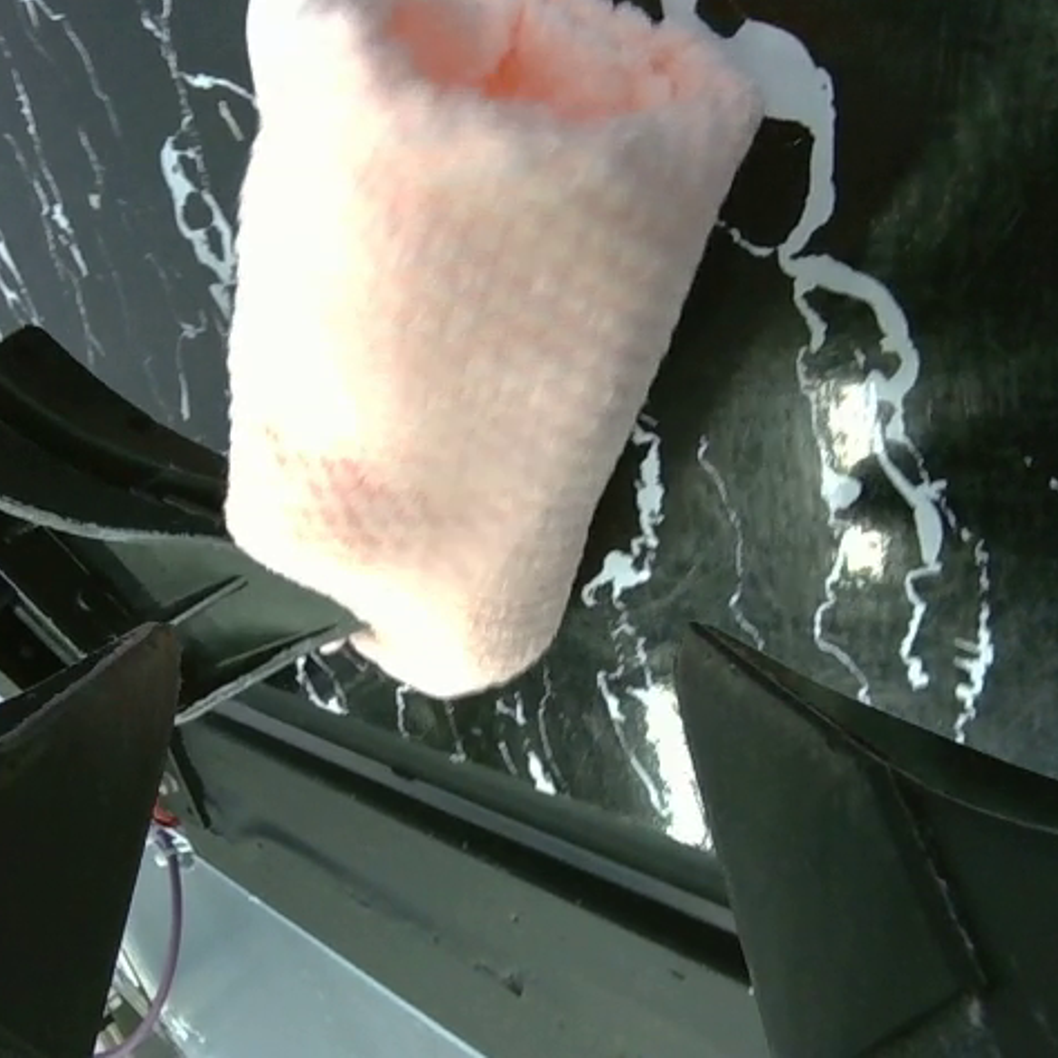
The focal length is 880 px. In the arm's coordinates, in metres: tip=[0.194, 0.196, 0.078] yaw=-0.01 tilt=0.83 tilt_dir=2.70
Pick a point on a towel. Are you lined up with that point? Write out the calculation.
Towel: pixel (488, 175)
Spot straight below the gripper: (594, 536)
Offset right in the image ≈ -0.011 m
Offset up in the image ≈ 0.070 m
Image right, in the arm's axes = (cos(yaw), sin(yaw)) = (cos(-0.01), sin(-0.01)) = (1.000, -0.010)
Image up, in the arm's axes = (-sin(yaw), cos(yaw)) = (0.010, 1.000)
Move = offset right × image right + offset up × image up = -0.011 × (1.000, -0.010) + 0.070 × (0.010, 1.000) = (-0.010, 0.070) m
Target = tip + move = (0.194, 0.196) + (-0.010, 0.070) = (0.184, 0.266) m
Distance to move = √((-0.010)² + 0.070²) = 0.071 m
Lined up (within 0.02 m)? 0.071 ≥ 0.02, so no
